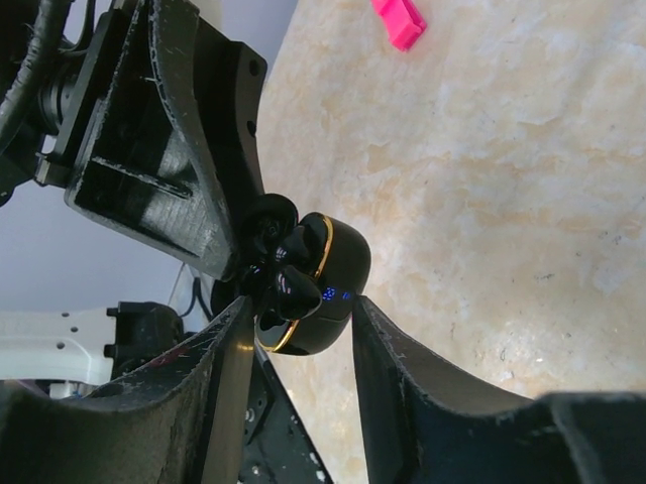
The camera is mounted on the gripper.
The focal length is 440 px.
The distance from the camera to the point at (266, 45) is 657 mm.
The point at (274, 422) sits 436 mm from the camera.
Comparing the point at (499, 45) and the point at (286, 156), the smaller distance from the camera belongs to the point at (499, 45).
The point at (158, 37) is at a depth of 171 mm.
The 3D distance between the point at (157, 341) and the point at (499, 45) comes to 401 mm.
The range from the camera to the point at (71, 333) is 410 mm.
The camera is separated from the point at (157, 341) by 441 mm.
